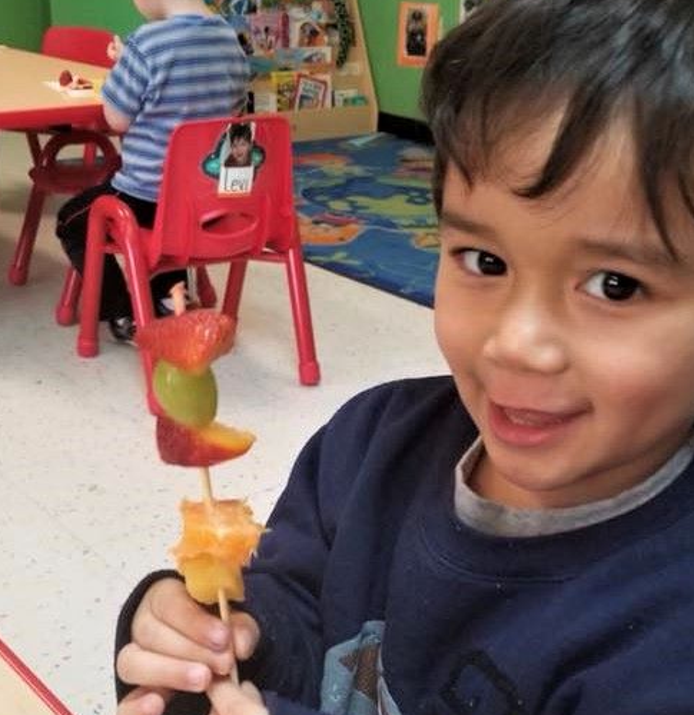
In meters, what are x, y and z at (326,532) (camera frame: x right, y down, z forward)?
(-0.02, 0.15, 0.92)

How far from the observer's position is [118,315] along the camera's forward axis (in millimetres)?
3073

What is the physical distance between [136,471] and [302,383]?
0.62 meters

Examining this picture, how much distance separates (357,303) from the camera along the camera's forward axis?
352cm

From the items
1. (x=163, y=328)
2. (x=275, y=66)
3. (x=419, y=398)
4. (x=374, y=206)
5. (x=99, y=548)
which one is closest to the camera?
(x=163, y=328)

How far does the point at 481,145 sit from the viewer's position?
0.68m

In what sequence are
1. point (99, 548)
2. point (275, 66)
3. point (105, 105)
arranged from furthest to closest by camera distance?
point (275, 66)
point (105, 105)
point (99, 548)

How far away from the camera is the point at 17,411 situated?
104 inches

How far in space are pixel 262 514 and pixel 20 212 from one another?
2.59 meters

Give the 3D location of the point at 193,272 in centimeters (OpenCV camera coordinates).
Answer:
(-47, -26, 333)

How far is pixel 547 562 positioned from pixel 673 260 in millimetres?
231

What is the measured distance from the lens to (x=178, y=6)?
9.27 ft

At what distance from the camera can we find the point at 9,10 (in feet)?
20.2

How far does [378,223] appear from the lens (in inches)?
170

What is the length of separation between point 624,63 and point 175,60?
7.37 ft

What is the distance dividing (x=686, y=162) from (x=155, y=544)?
1.67 meters

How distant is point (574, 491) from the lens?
2.52 feet

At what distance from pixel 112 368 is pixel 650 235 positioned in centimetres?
243

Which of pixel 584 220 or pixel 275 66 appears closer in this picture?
pixel 584 220

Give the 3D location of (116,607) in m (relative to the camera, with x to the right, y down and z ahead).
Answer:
(-0.42, 0.45, 1.92)

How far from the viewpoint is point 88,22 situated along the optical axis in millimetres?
5751

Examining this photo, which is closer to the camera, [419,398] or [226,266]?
[419,398]

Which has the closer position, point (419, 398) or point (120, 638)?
point (120, 638)
